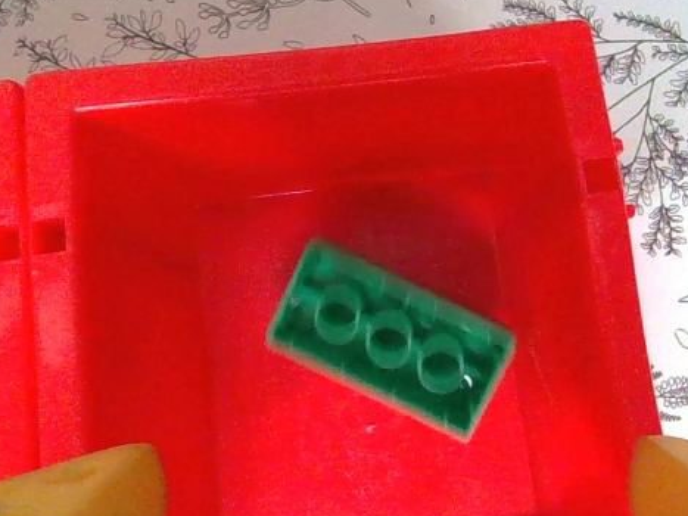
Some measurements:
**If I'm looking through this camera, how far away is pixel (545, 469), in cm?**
I'd say 16.0 cm.

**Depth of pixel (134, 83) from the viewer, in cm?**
Close to 12.1 cm.

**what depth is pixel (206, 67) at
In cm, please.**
12.1 cm or so.

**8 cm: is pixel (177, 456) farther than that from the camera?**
Yes

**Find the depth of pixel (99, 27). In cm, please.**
Somewhere near 21.0 cm.

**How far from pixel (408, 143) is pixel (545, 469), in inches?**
It's about 3.9 in.

